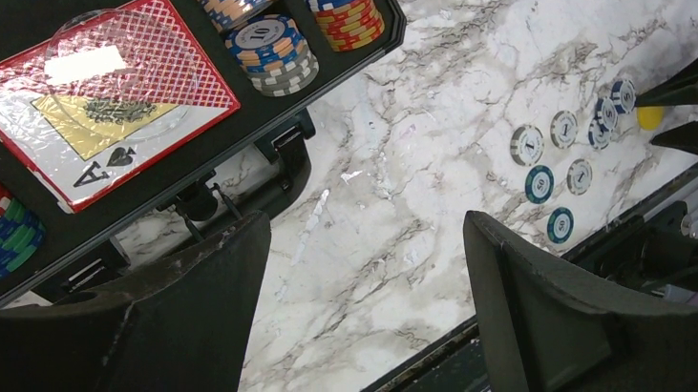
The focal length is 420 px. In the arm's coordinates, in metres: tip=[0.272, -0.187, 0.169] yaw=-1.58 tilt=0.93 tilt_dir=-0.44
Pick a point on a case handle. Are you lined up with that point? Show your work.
Case handle: pixel (290, 163)
Spot straight below the gripper: (271, 186)
Error right in the picture ≈ 0.010 m
Error up in the picture ≈ 0.015 m
Picture right, in the arm's axes = (cos(yaw), sin(yaw)) = (cos(-1.58), sin(-1.58)) = (-0.009, -1.000)
Picture up, in the arm's axes = (-sin(yaw), cos(yaw)) = (1.000, -0.009)
Move = error right × picture right + error up × picture up = 0.010 × (-0.009, -1.000) + 0.015 × (1.000, -0.009) = (0.015, -0.010) m
Target = tip + move = (0.272, -0.187) + (0.015, -0.010) = (0.287, -0.197) m
Distance to move = √(0.015² + (-0.010)²) = 0.018 m
Lined up (within 0.02 m)? 0.018 < 0.02, so yes
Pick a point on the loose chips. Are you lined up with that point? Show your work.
Loose chips: pixel (579, 177)
Spot straight below the gripper: (271, 186)
Error right in the picture ≈ 0.341 m
Error up in the picture ≈ -0.009 m, after correcting for the viewing angle (in raw pixels, the point is above the landing spot)
Picture right, in the arm's axes = (cos(yaw), sin(yaw)) = (cos(-1.58), sin(-1.58)) = (-0.009, -1.000)
Picture up, in the arm's axes = (-sin(yaw), cos(yaw)) = (1.000, -0.009)
Move = error right × picture right + error up × picture up = 0.341 × (-0.009, -1.000) + (-0.009) × (1.000, -0.009) = (-0.012, -0.341) m
Target = tip + move = (0.272, -0.187) + (-0.012, -0.341) = (0.260, -0.528) m
Distance to move = √((-0.012)² + (-0.341)²) = 0.341 m
Lined up (within 0.02 m)? 0.341 ≥ 0.02, so no
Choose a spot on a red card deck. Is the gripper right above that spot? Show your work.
Red card deck: pixel (104, 111)
Spot straight below the gripper: (271, 186)
Error right in the picture ≈ -0.085 m
Error up in the picture ≈ 0.042 m
Picture right, in the arm's axes = (cos(yaw), sin(yaw)) = (cos(-1.58), sin(-1.58)) = (-0.009, -1.000)
Picture up, in the arm's axes = (-sin(yaw), cos(yaw)) = (1.000, -0.009)
Move = error right × picture right + error up × picture up = -0.085 × (-0.009, -1.000) + 0.042 × (1.000, -0.009) = (0.043, 0.085) m
Target = tip + move = (0.272, -0.187) + (0.043, 0.085) = (0.315, -0.102) m
Distance to move = √(0.043² + 0.085²) = 0.095 m
Lined up (within 0.02 m)? 0.095 ≥ 0.02, so no
